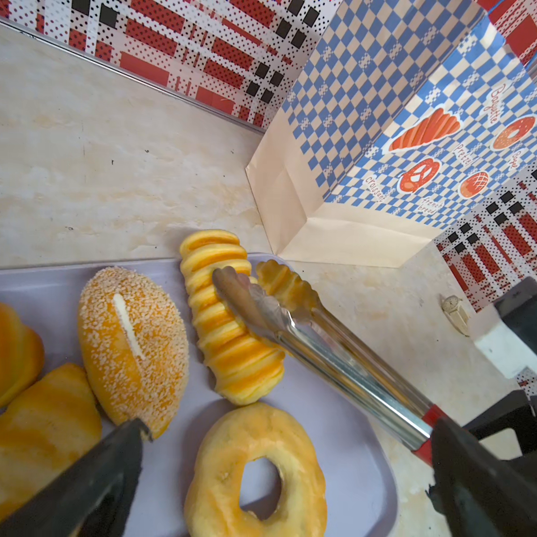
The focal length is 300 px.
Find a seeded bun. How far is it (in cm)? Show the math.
Position in the image: (135, 344)
Edge pixels: (121, 268), (148, 427)
Apparent size = √((148 - 121)² + (427 - 268)²) = 161 px
True size ≈ 10.3 cm
Depth = focal length · true size / apparent size = 300 · 10.3 / 161 = 19.2 cm
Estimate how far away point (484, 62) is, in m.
0.230
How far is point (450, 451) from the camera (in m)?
0.085
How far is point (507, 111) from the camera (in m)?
0.292
